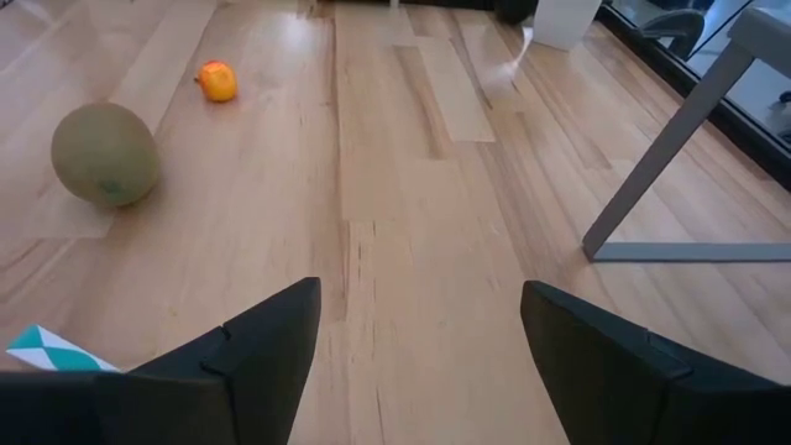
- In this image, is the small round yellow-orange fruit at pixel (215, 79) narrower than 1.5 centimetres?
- Nope.
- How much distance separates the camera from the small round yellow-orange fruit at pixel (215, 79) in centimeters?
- It's roughly 32.4 centimetres from the lens.
